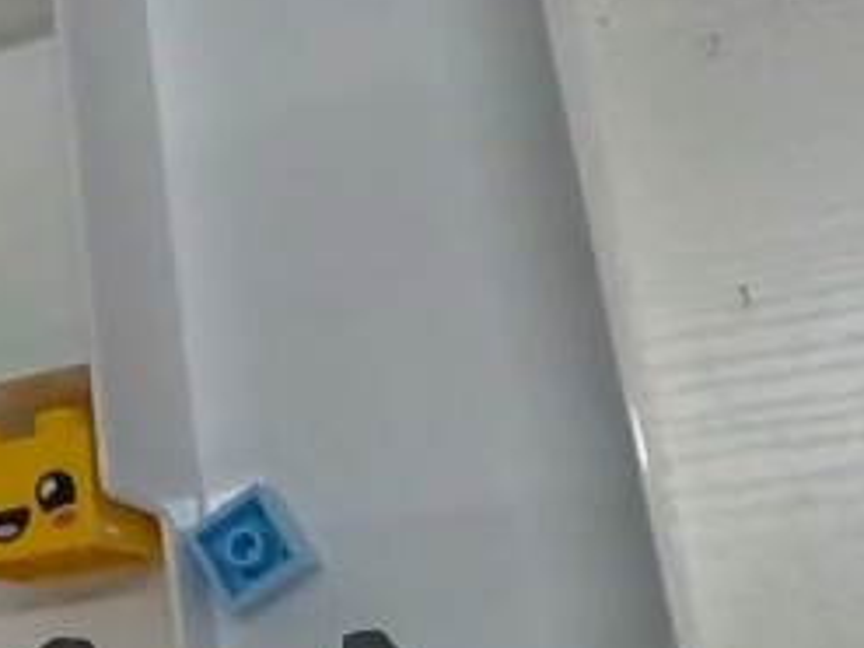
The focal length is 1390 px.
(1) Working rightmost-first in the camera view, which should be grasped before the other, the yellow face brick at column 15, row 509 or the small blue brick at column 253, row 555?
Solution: The small blue brick
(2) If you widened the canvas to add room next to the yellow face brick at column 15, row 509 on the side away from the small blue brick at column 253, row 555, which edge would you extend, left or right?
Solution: Left
